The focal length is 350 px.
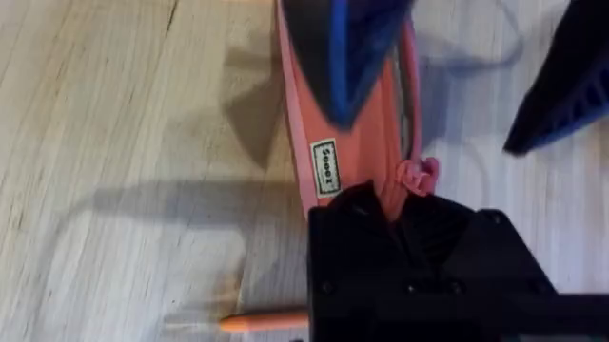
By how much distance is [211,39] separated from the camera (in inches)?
10.58

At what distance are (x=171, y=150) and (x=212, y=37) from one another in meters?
0.095

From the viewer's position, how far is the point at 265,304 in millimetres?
245

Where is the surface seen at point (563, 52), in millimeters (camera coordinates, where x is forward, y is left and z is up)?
(139, -105, 49)

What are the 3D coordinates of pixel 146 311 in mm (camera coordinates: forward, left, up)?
(229, 103, -90)

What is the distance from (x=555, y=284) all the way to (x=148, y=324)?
324mm

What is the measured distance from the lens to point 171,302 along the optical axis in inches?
9.18

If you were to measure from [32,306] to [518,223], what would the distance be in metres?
0.365

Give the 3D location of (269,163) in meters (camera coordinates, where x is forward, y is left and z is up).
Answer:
(0.262, 0.024, 0.008)

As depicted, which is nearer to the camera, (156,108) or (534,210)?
(156,108)

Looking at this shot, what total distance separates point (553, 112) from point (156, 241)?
0.768 ft

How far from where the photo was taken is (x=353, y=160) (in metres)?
0.196

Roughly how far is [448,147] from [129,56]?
0.262 meters

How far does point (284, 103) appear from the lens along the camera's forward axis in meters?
0.272

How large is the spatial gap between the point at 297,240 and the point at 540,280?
0.161 m

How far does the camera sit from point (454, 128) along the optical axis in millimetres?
300

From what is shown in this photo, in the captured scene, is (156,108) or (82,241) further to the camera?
(156,108)

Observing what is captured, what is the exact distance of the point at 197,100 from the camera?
0.259 metres

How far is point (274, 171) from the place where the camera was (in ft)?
0.860

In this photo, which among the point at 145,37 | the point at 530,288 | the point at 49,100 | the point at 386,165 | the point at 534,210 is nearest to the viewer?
the point at 530,288

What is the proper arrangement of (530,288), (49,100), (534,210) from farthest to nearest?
(534,210) > (49,100) > (530,288)

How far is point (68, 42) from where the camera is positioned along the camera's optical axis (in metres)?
0.247

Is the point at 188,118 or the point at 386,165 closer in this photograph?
the point at 386,165
